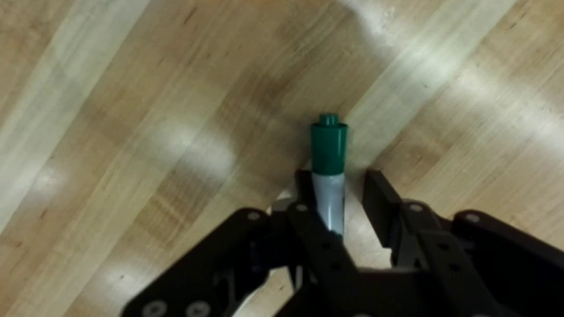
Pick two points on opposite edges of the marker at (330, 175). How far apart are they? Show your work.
Physical size: about 1.6 cm
Edge pixels: (312, 174), (344, 176)
Apparent size = sqrt((344 - 312)^2 + (176 - 174)^2) = 32 px
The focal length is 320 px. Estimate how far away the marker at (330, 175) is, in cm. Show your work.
Depth = focal length * physical size / apparent size = 320 * 1.6 / 32 = 16.0 cm
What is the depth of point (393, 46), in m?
0.15
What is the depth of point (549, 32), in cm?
15.3
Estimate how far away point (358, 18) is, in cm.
15.2
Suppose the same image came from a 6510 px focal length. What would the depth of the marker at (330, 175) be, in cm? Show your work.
Depth = focal length * physical size / apparent size = 6510 * 1.6 / 32 = 325.5 cm
